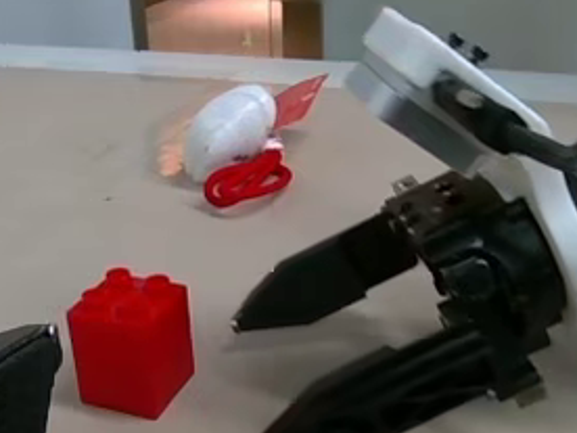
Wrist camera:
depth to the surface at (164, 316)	0.270 metres.
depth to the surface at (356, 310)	0.336 metres.
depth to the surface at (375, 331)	0.322 metres.
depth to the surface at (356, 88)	0.234 metres.
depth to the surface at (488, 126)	0.217 metres.
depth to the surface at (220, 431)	0.267 metres.
